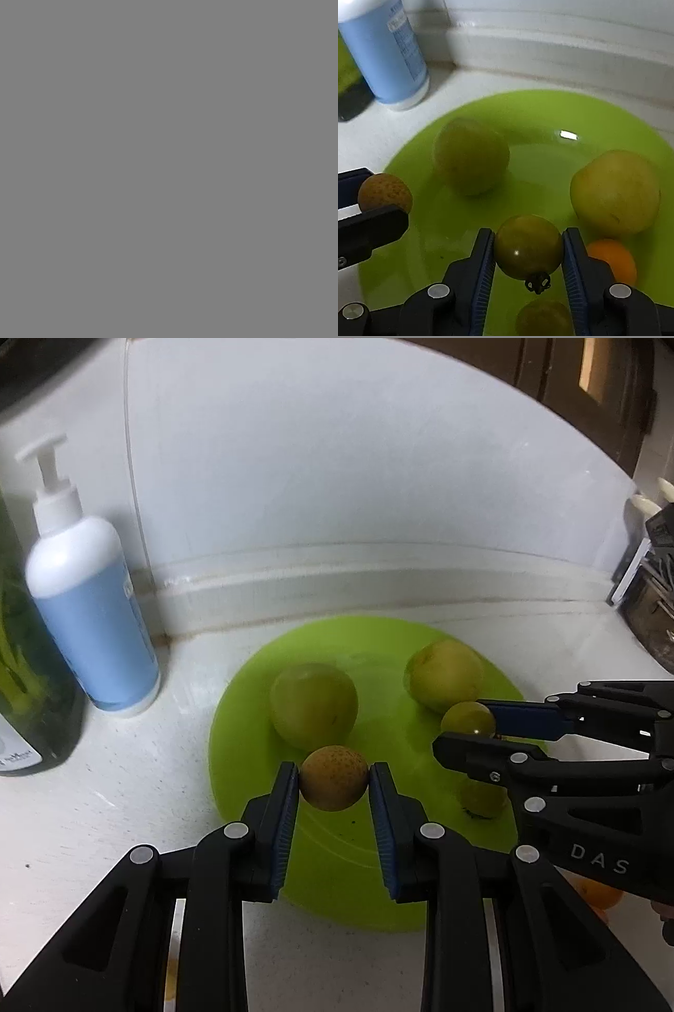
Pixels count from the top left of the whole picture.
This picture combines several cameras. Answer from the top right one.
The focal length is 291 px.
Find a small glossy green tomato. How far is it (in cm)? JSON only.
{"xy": [528, 246], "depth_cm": 10.8}
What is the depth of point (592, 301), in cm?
7.4
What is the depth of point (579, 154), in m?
0.206
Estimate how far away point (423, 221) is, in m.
0.186
